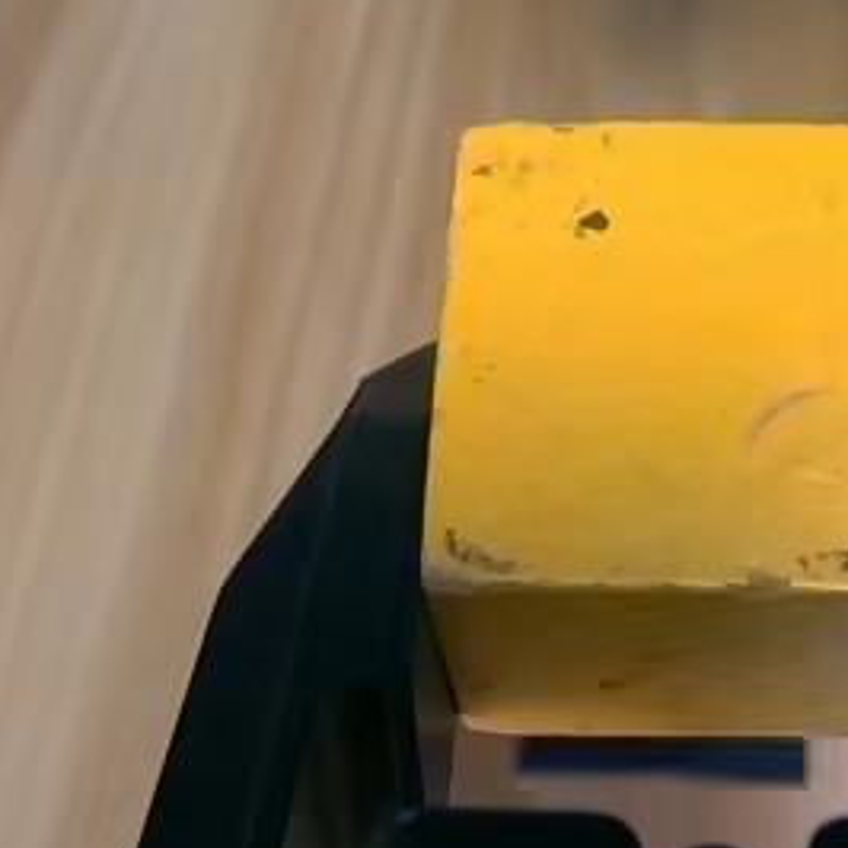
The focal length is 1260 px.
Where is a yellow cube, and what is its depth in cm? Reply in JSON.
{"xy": [715, 409], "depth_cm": 8.8}
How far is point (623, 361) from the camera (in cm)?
9.0
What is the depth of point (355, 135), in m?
0.293
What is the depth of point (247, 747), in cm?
7.2
